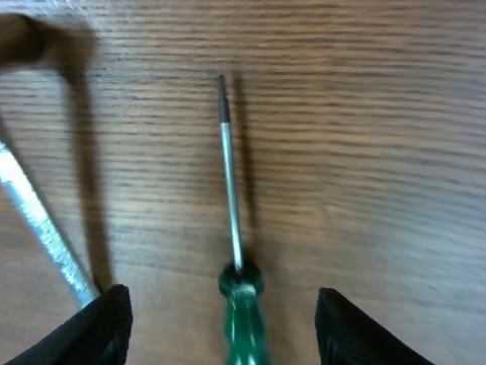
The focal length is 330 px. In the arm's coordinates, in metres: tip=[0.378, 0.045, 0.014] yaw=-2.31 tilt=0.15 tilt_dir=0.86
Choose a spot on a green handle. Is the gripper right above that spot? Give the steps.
Green handle: at (241, 314)
Going straight down, the gripper lands at: (232, 253)
Gap right in the picture ~ 0.005 m
Gap up in the picture ~ -0.020 m
Picture right, in the arm's axes = (cos(yaw), sin(yaw)) = (cos(-2.31), sin(-2.31)) = (-0.674, -0.739)
Picture up, in the arm's axes = (-sin(yaw), cos(yaw)) = (0.739, -0.674)
Move = gap right * picture right + gap up * picture up = 0.005 * (-0.674, -0.739) + (-0.020) * (0.739, -0.674) = (-0.018, 0.010) m
New position = tip + move = (0.378, 0.045) + (-0.018, 0.010) = (0.360, 0.055) m
Length of the move = sqrt((-0.018)**2 + 0.010**2) = 0.021 m
Lined up (within 0.02 m)? 0.021 >= 0.02, so no
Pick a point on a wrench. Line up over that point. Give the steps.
Wrench: at (13, 183)
Going straight down, the gripper lands at: (232, 253)
Gap right in the picture ~ -0.066 m
Gap up in the picture ~ 0.029 m
Picture right, in the arm's axes = (cos(yaw), sin(yaw)) = (cos(-2.31), sin(-2.31)) = (-0.674, -0.739)
Picture up, in the arm's axes = (-sin(yaw), cos(yaw)) = (0.739, -0.674)
Move = gap right * picture right + gap up * picture up = -0.066 * (-0.674, -0.739) + 0.029 * (0.739, -0.674) = (0.066, 0.029) m
New position = tip + move = (0.378, 0.045) + (0.066, 0.029) = (0.444, 0.074) m
Length of the move = sqrt(0.066**2 + 0.029**2) = 0.072 m
Lined up before the move (within 0.02 m)? 0.072 >= 0.02, so no
